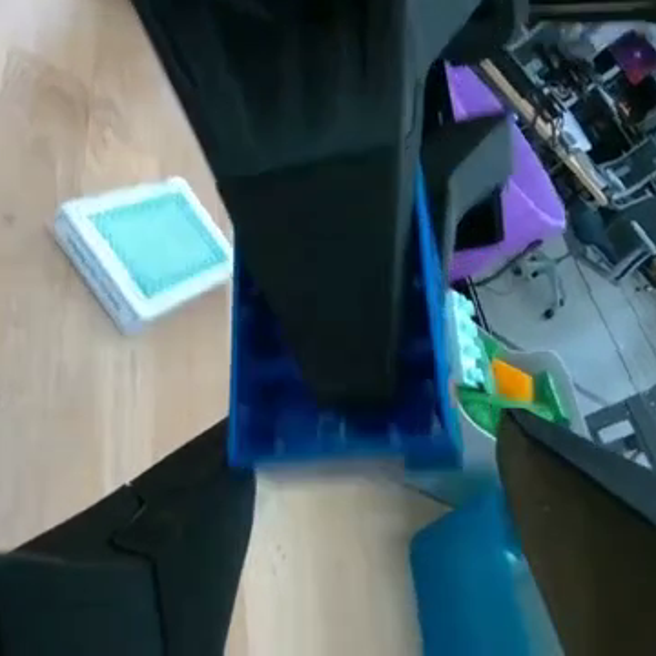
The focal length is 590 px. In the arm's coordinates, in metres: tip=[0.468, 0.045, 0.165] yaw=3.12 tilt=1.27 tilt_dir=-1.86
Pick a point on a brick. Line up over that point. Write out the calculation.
Brick: at (296, 430)
Spot straight below the gripper: (31, 652)
Gap right in the picture ≈ -0.023 m (measured in the arm's xy plane; from this camera angle, the point appears right of the landing spot)
Gap up in the picture ≈ -0.013 m (measured in the arm's xy plane; from this camera angle, the point appears above the landing spot)
Picture right, in the arm's axes = (cos(yaw), sin(yaw)) = (cos(3.12), sin(3.12)) = (-1.000, 0.022)
Picture up, in the arm's axes = (-sin(yaw), cos(yaw)) = (-0.022, -1.000)
Move = gap right × picture right + gap up × picture up = -0.023 × (-1.000, 0.022) + (-0.013) × (-0.022, -1.000) = (0.023, 0.012) m
Target = tip + move = (0.468, 0.045) + (0.023, 0.012) = (0.491, 0.057) m
Length of the move = √(0.023² + 0.012²) = 0.026 m
Lined up to begin with (within 0.02 m)? 0.026 ≥ 0.02, so no
